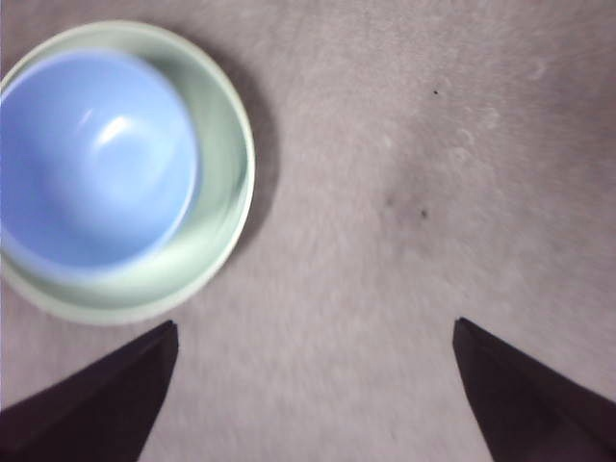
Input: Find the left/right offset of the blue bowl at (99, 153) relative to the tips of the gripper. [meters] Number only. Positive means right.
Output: -0.152
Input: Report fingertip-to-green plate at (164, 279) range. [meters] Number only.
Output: 0.204
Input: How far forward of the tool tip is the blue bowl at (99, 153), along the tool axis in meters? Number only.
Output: 0.201
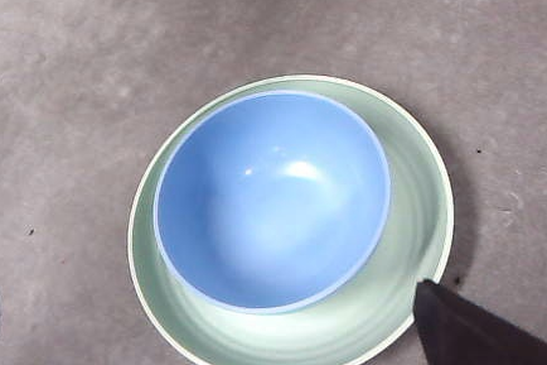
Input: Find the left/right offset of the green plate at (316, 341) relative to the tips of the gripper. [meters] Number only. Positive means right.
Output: +0.063
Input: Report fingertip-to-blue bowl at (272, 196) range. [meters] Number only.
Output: 0.261
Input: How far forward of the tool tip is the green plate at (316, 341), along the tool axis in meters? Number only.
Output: 0.164
